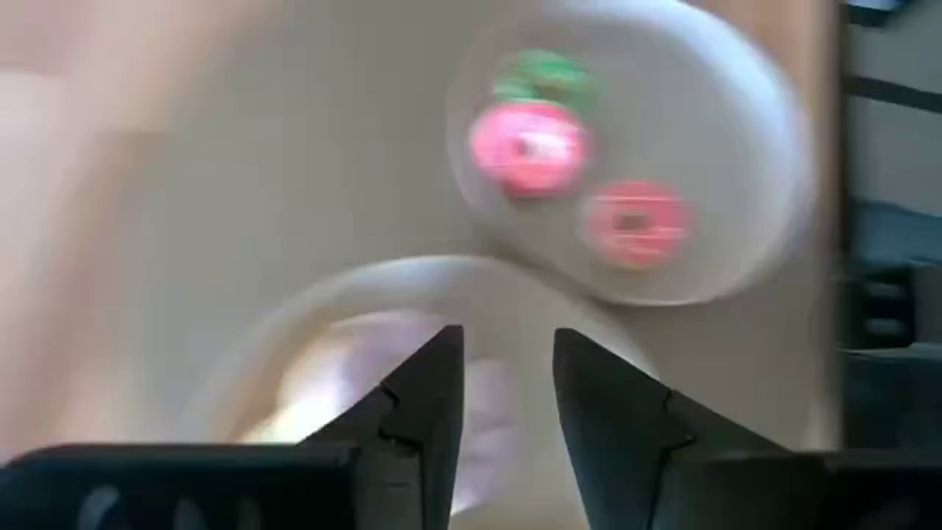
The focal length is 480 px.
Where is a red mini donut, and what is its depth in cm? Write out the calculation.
Location: (636, 212)
Edges: (585, 225), (688, 225)
Size in the image = 688 - 585 = 103 px
True size ≈ 5.6 cm
Depth = focal length · true size / size in the image = 480 · 5.6 / 103 = 26.1 cm
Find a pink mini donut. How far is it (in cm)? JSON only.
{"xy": [527, 133], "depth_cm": 24.7}
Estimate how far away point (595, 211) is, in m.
0.250
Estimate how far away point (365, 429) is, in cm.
6.2
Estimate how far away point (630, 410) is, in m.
0.069
